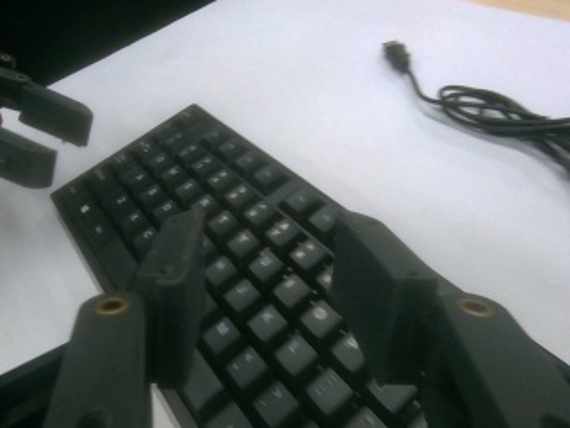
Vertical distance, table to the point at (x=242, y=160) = 23 millimeters
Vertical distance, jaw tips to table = 95 millimeters
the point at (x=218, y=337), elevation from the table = 20 millimeters
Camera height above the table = 185 millimeters
